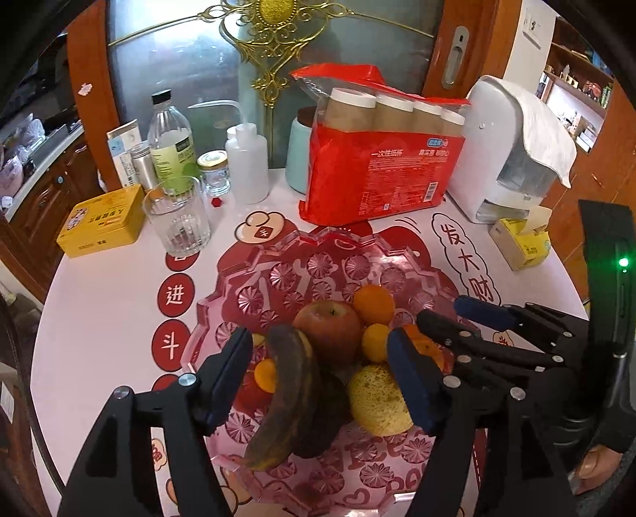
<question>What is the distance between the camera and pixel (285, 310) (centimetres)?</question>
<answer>From where the picture was taken, pixel (285, 310) is about 25.6 cm away.</answer>
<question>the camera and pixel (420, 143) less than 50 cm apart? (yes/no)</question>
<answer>Yes.</answer>
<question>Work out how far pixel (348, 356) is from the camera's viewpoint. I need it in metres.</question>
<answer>The depth of pixel (348, 356) is 0.212 m.</answer>
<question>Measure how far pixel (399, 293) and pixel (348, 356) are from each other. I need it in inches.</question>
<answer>A straight line from pixel (399, 293) to pixel (348, 356) would be 3.9 in long.</answer>
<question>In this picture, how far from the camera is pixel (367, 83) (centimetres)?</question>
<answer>Pixel (367, 83) is at a depth of 23.0 cm.</answer>
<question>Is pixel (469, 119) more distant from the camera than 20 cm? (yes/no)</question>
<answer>Yes.</answer>
